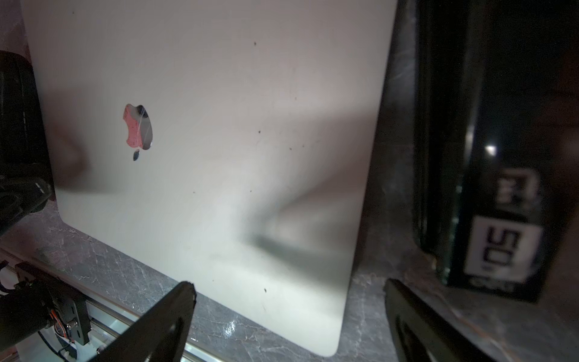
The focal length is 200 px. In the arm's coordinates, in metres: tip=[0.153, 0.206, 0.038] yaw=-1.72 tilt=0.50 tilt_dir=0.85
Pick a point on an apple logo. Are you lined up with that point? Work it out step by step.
Apple logo: pixel (135, 116)
Going straight down, the gripper lands at: (302, 268)
Gap right in the picture ≈ -0.124 m
Gap up in the picture ≈ 0.078 m
Picture right, in the arm's axes = (cos(yaw), sin(yaw)) = (cos(-1.72), sin(-1.72)) = (-0.149, -0.989)
Picture up, in the arm's axes = (-sin(yaw), cos(yaw)) = (0.989, -0.149)
Move = gap right · picture right + gap up · picture up = -0.124 · (-0.149, -0.989) + 0.078 · (0.989, -0.149) = (0.096, 0.111) m
Target = tip + move = (0.153, 0.206) + (0.096, 0.111) = (0.249, 0.317) m
Distance to move = √(0.096² + 0.111²) = 0.147 m
Lined up (within 0.02 m)? 0.147 ≥ 0.02, so no
